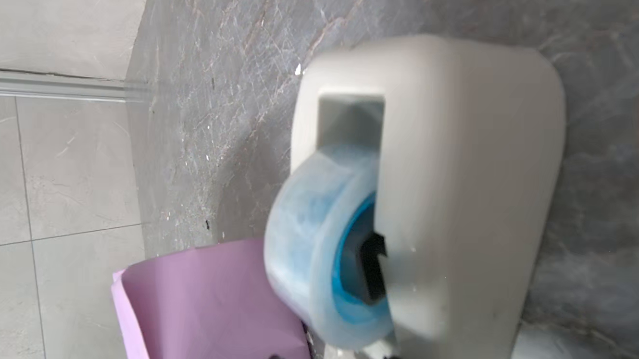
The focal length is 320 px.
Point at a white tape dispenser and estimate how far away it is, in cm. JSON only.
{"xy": [407, 217], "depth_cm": 6.4}
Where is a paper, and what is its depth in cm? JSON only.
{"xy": [206, 319], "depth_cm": 15.6}
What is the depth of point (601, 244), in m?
0.080
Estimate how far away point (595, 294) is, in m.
0.082
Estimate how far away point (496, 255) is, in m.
0.077
